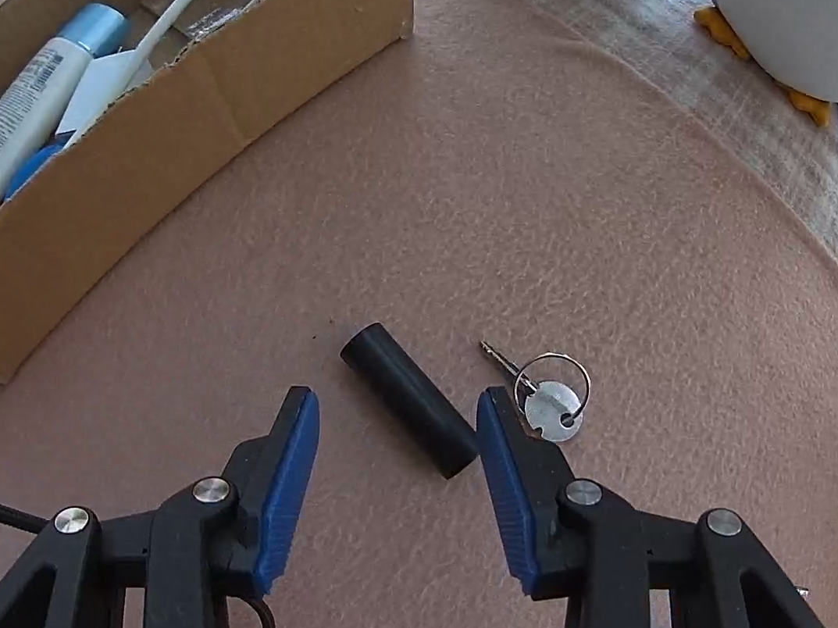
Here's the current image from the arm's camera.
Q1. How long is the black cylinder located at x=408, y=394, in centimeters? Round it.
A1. Approximately 5 cm.

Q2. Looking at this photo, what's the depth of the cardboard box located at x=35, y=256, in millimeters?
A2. That's 130 mm.

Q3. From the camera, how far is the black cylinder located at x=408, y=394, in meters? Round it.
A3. Roughly 0.14 m from the viewpoint.

